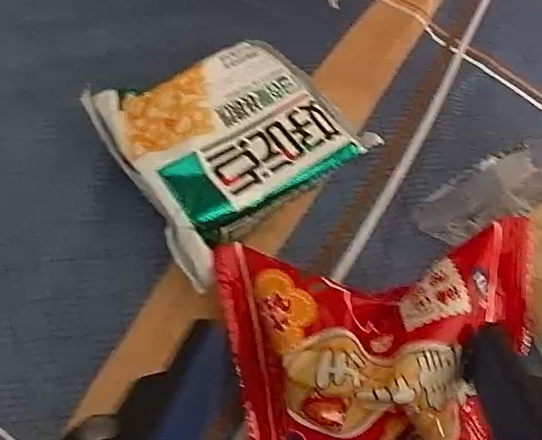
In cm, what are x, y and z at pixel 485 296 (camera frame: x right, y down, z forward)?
(5.3, 2.0, 11.8)

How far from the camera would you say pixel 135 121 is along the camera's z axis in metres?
0.138

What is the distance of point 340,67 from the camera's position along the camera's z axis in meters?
0.191

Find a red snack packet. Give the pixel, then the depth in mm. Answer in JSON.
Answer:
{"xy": [365, 356], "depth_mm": 111}

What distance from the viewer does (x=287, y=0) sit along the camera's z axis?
0.202 metres

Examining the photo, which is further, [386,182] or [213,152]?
[386,182]

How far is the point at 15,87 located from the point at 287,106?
0.325 feet

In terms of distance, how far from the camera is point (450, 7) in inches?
8.77

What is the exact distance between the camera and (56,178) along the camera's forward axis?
152 mm

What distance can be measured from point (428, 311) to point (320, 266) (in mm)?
50

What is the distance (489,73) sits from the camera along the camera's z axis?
20.8 centimetres

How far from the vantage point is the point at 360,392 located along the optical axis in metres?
0.108

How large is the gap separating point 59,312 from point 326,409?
0.079 meters

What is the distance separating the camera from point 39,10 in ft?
0.580

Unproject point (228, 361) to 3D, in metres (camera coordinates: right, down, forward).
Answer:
(-0.013, 0.040, 0.139)

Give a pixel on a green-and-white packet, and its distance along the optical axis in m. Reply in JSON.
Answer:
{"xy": [233, 142], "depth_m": 0.142}

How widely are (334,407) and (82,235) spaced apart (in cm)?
8.8

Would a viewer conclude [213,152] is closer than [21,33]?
Yes

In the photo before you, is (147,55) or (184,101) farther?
(147,55)
